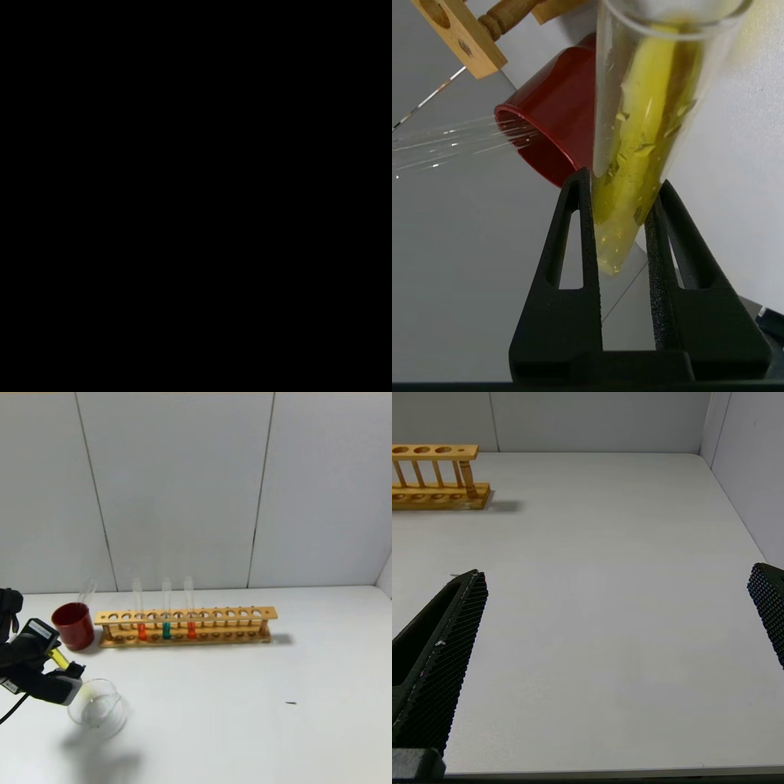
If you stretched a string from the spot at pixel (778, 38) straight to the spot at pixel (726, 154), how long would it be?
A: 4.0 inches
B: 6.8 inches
A
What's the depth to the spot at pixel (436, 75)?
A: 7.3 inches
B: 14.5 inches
B
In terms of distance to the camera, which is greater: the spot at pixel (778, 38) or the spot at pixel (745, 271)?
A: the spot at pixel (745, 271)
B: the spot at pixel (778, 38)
A
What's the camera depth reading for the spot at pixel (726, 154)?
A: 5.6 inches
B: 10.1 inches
B
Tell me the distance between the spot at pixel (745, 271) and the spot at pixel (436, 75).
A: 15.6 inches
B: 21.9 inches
A
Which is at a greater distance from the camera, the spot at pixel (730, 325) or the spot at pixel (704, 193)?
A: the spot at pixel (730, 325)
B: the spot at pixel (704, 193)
B
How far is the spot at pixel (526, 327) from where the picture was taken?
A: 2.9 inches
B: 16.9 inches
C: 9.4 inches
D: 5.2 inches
A
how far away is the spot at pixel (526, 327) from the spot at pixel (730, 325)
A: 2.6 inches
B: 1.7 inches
B
